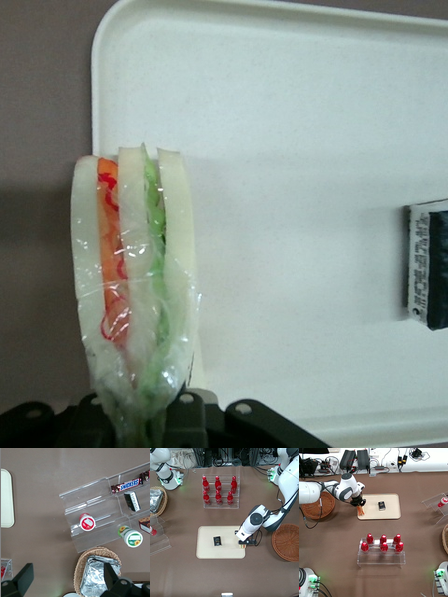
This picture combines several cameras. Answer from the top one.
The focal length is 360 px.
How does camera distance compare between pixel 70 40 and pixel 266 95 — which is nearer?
pixel 70 40

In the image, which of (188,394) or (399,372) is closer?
(188,394)

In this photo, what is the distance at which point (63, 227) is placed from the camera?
18.8 centimetres

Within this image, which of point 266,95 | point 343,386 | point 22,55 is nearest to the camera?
point 22,55

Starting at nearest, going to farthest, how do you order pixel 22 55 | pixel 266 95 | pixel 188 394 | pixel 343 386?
pixel 188 394
pixel 22 55
pixel 266 95
pixel 343 386

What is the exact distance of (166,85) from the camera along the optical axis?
0.19 metres

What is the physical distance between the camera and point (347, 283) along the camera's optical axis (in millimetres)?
231

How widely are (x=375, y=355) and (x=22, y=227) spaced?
231 millimetres

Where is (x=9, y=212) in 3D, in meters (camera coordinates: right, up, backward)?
(-0.112, 0.006, -0.180)

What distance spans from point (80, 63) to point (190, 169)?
77 millimetres

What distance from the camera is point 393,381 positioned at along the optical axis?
0.25m

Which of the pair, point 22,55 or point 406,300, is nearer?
point 22,55

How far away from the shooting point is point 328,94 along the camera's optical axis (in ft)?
0.69

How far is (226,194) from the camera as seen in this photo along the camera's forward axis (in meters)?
0.20

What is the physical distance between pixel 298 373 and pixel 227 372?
47mm

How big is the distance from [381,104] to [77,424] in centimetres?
22.1

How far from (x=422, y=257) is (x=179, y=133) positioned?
0.16 metres

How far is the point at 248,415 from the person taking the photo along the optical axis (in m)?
0.10

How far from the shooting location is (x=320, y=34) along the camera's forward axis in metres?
0.21

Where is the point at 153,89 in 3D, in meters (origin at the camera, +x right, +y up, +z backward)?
(-0.037, 0.071, -0.188)

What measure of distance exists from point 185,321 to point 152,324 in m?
0.01

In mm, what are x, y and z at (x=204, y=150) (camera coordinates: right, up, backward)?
(-11, 40, -198)

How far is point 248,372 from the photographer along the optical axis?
0.730ft
